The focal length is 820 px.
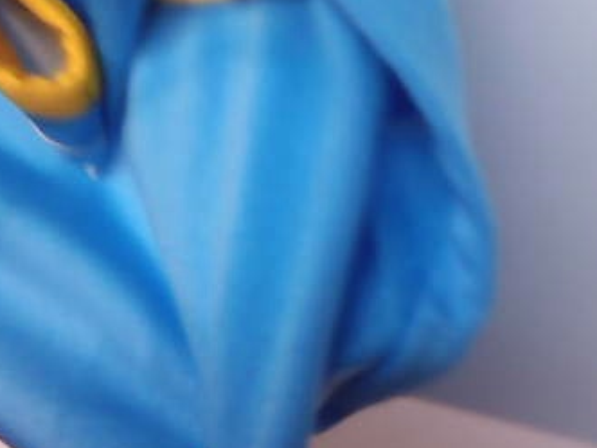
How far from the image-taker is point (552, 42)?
0.15m

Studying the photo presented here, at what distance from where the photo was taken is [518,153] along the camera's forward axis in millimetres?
160

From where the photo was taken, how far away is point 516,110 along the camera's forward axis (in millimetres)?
159

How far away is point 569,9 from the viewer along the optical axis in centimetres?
15.0

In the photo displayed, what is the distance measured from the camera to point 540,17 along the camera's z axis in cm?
15.3

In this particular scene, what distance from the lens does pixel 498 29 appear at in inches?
6.22
